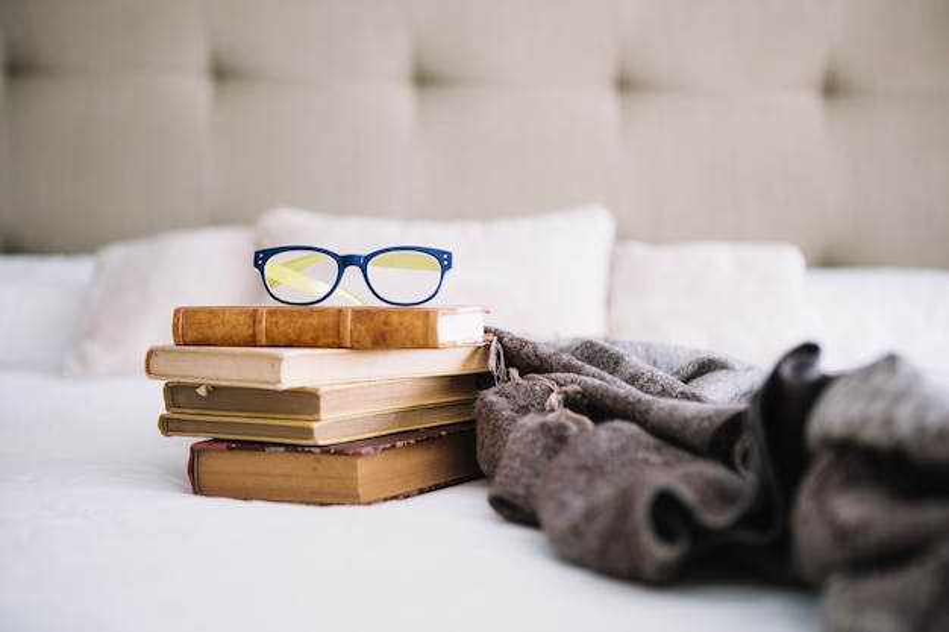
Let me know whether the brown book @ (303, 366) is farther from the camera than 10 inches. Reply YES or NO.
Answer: YES
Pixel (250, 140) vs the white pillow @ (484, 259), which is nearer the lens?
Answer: the white pillow @ (484, 259)
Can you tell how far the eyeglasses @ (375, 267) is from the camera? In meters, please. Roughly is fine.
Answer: around 1.02 meters
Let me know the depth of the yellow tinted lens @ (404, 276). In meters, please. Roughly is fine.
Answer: around 1.03 meters
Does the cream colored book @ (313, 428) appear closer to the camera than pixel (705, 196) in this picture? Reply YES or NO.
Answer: YES
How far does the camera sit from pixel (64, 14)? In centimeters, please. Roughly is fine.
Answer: around 156 centimeters
